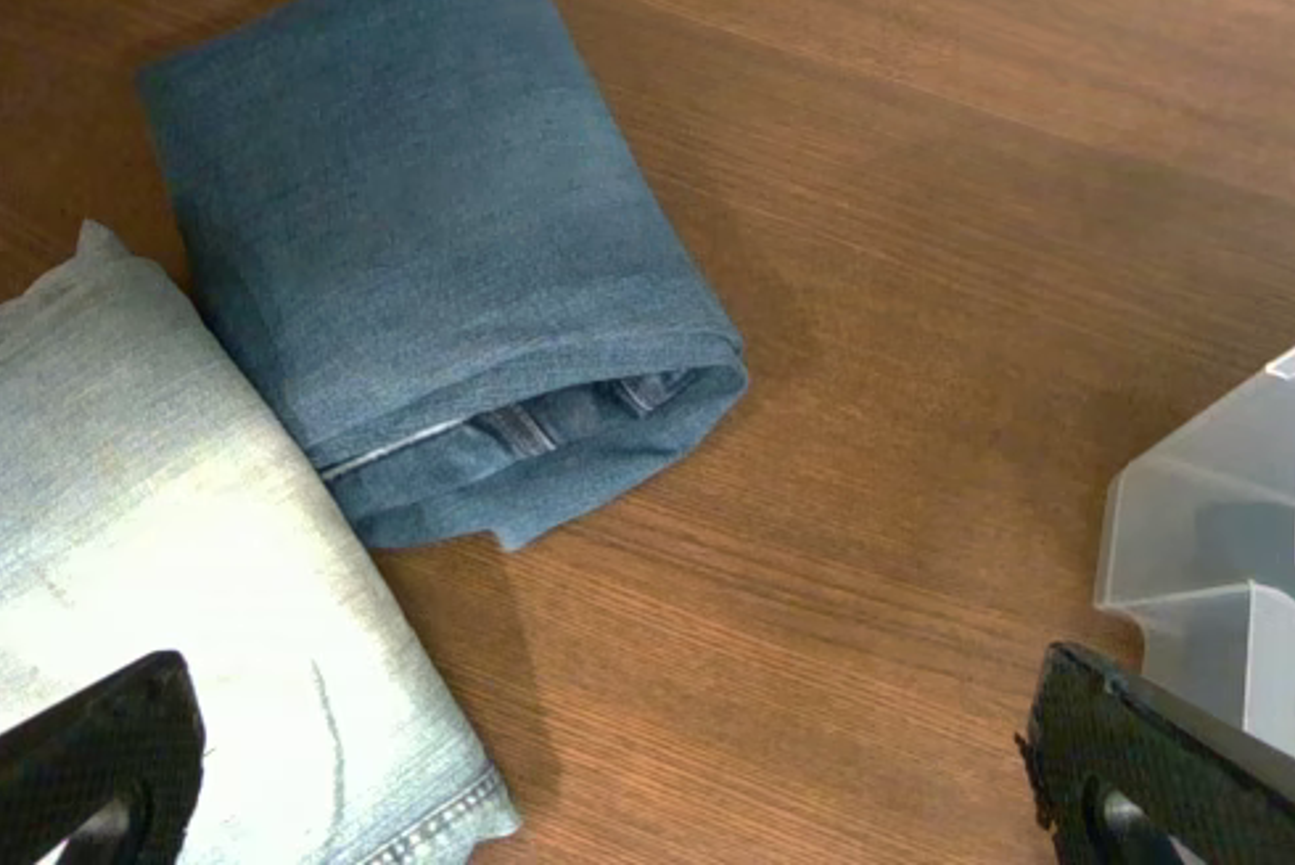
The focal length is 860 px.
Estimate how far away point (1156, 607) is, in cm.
30.3
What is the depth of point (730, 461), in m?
0.36
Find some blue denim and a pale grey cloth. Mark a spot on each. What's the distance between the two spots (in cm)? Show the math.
Blue denim: at (471, 324), depth ≈ 31.2 cm
Pale grey cloth: at (77, 519), depth ≈ 28.7 cm
Offset across the image ≈ 14.5 cm
Depth offset = 31.2 - 28.7 = 2.5 cm
Distance = √(offset across the image² + depth offset²) = √(14.5² + 2.5²) = 14.7 cm
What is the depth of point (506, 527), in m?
0.33
